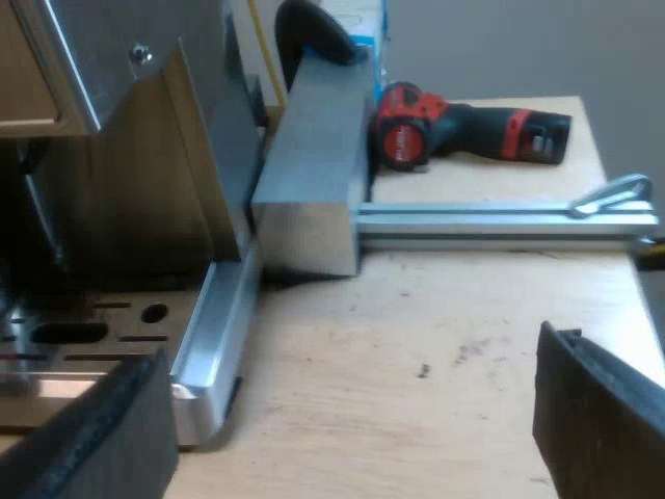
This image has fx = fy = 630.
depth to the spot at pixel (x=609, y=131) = 128.6 cm
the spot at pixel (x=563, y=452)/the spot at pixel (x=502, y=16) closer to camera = the spot at pixel (x=563, y=452)
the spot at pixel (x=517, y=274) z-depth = 51.9 cm
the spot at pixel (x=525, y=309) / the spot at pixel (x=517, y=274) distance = 4.0 cm
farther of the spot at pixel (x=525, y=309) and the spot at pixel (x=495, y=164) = the spot at pixel (x=495, y=164)
